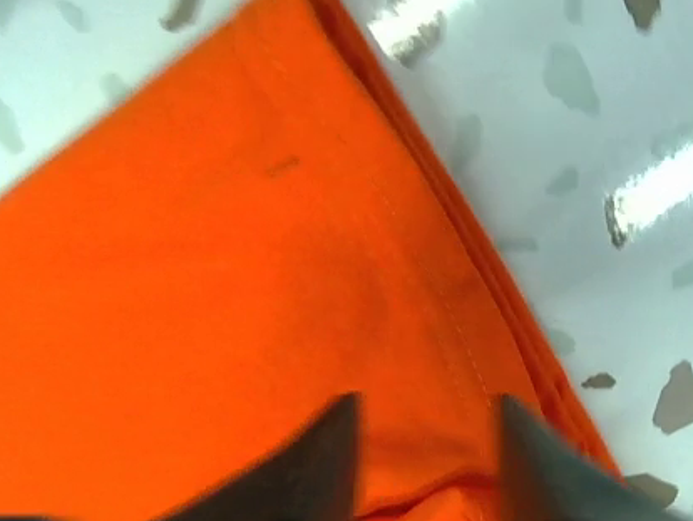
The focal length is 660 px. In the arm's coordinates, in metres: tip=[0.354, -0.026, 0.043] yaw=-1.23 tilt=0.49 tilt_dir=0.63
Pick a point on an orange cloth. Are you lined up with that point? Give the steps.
Orange cloth: at (255, 247)
Where the gripper would land: (446, 353)
Error right in the image: about -0.051 m
Error up in the image: about 0.028 m
Image right, in the arm's axes = (cos(yaw), sin(yaw)) = (cos(-1.23), sin(-1.23)) = (0.334, -0.942)
Image up, in the arm's axes = (-sin(yaw), cos(yaw)) = (0.942, 0.334)
Move = error right * image right + error up * image up = -0.051 * (0.334, -0.942) + 0.028 * (0.942, 0.334) = (0.009, 0.057) m
Goal = tip + move = (0.354, -0.026) + (0.009, 0.057) = (0.363, 0.031) m
Length of the move = sqrt(0.009^2 + 0.057^2) = 0.058 m
Lined up (within 0.02 m)? 0.058 >= 0.02, so no
